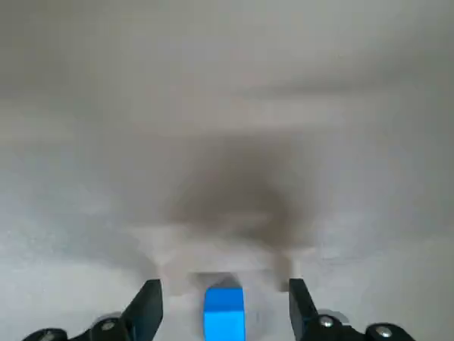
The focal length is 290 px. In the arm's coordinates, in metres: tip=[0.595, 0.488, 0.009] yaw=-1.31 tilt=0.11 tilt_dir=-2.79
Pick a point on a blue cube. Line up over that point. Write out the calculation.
Blue cube: at (223, 317)
Spot straight below the gripper: (227, 286)
Error right in the picture ≈ -0.001 m
Error up in the picture ≈ -0.006 m
Picture right, in the arm's axes = (cos(yaw), sin(yaw)) = (cos(-1.31), sin(-1.31)) = (0.258, -0.966)
Picture up, in the arm's axes = (-sin(yaw), cos(yaw)) = (0.966, 0.258)
Move = error right × picture right + error up × picture up = -0.001 × (0.258, -0.966) + (-0.006) × (0.966, 0.258) = (-0.006, -0.001) m
Target = tip + move = (0.595, 0.488) + (-0.006, -0.001) = (0.589, 0.487) m
Length of the move = √((-0.006)² + (-0.001)²) = 0.006 m
Lined up to begin with (within 0.02 m)? 0.006 < 0.02, so yes
